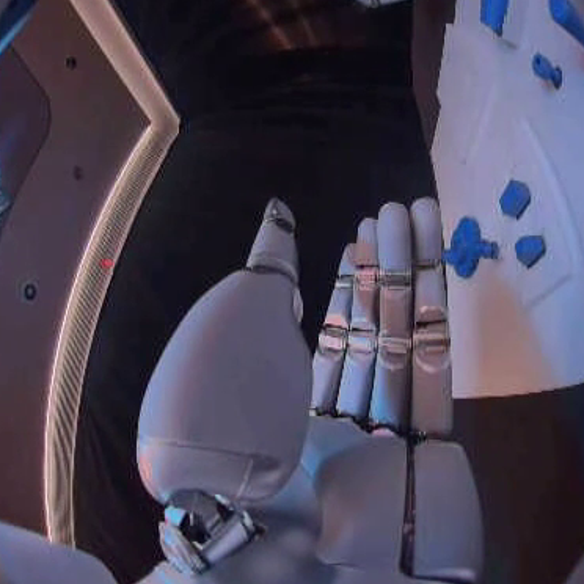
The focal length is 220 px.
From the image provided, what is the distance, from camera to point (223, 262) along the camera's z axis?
851 millimetres

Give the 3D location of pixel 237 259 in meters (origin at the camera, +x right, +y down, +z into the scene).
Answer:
(-0.218, -0.104, 0.833)

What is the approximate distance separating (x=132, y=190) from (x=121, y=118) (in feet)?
1.618

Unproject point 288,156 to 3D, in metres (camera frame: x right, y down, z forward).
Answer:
(-0.019, -0.528, 0.949)

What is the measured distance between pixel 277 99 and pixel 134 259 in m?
1.235

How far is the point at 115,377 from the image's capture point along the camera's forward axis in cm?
85.5

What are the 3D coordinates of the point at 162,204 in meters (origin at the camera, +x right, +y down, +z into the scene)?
(-0.842, -0.453, 1.183)

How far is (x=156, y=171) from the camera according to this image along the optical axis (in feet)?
4.654

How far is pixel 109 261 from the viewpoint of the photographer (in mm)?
1152

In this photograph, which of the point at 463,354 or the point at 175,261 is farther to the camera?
the point at 175,261

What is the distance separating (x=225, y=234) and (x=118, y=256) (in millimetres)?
981

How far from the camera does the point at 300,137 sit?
0.972 m

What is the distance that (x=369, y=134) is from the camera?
834mm

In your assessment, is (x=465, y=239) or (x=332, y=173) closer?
(x=465, y=239)

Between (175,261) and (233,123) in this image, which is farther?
(233,123)

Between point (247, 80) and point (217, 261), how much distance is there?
1165 mm

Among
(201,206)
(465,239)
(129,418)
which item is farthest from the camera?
(201,206)

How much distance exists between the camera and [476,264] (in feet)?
0.574

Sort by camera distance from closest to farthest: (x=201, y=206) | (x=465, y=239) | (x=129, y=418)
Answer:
1. (x=465, y=239)
2. (x=129, y=418)
3. (x=201, y=206)

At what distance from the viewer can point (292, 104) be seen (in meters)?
1.103

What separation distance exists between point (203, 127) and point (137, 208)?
0.711 metres

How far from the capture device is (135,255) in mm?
1112

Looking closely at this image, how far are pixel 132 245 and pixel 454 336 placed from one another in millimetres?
1607
